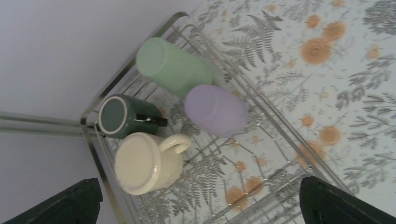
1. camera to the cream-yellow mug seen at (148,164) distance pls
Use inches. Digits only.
13.4
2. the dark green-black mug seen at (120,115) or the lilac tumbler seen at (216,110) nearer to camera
lilac tumbler
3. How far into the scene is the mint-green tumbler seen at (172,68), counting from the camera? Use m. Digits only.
0.316
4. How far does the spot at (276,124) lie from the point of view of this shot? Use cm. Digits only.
37.0
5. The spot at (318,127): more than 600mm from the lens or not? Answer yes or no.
no
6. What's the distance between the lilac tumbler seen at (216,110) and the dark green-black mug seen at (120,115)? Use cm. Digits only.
19.3
